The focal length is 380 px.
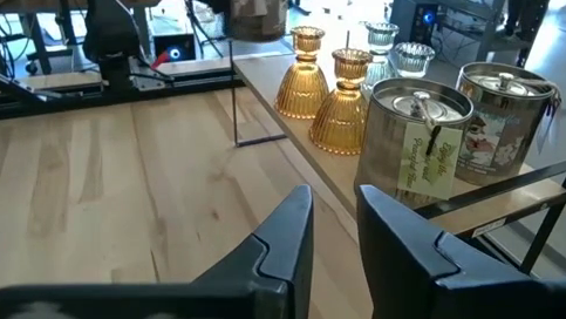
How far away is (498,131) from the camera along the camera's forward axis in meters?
0.301

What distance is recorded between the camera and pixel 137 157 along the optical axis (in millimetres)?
603

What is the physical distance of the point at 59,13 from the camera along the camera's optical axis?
5.017 ft

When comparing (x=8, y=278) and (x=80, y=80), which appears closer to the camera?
(x=8, y=278)

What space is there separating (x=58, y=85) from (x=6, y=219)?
0.378 m

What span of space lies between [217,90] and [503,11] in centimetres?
307.3

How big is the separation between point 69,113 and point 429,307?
30.47 inches

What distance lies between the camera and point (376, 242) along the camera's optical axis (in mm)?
87

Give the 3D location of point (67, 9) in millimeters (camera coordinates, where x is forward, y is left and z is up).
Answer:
(1530, 860, 599)

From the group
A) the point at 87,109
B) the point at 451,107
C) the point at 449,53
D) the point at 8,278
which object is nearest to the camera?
the point at 451,107

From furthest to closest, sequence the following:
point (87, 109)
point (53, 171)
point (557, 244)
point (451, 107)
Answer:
1. point (557, 244)
2. point (87, 109)
3. point (53, 171)
4. point (451, 107)

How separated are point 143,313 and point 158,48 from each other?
2465 mm

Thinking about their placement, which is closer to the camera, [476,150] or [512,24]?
[476,150]

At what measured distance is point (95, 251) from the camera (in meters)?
0.448

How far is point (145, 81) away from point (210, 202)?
37.5 cm

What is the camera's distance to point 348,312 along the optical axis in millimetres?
395

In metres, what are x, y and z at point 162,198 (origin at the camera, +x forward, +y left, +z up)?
(0.527, 0.162, -0.053)

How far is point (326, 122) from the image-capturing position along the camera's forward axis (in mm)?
374

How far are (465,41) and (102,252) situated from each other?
3.723 metres

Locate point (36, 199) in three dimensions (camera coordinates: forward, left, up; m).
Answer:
(0.516, 0.321, -0.052)

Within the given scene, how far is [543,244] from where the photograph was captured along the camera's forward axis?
0.383 meters

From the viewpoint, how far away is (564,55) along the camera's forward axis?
11.885ft

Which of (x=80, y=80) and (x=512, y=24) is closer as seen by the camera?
(x=80, y=80)
